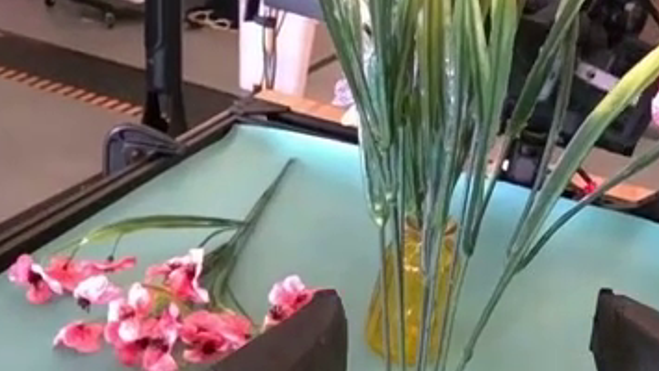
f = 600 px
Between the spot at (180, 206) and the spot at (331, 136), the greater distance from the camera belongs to the spot at (331, 136).
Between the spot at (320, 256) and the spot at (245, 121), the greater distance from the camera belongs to the spot at (245, 121).
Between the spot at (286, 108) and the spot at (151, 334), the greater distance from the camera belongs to the spot at (286, 108).
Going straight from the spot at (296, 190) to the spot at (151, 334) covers 28.5 centimeters.
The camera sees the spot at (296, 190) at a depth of 65.3 centimeters.
